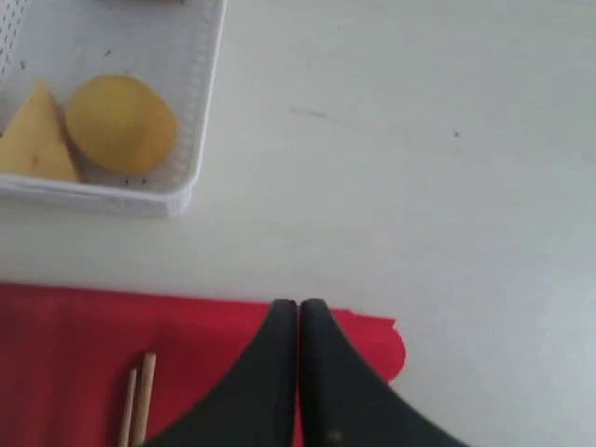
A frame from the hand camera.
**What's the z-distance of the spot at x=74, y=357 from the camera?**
0.270 metres

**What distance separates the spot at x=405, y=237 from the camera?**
0.327 metres

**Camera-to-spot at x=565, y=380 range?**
0.323 metres

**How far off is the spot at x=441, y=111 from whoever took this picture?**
0.358 metres

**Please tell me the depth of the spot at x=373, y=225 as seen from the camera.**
0.325 metres

